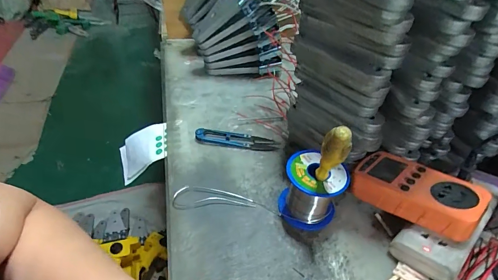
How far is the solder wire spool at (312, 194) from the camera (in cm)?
35.0
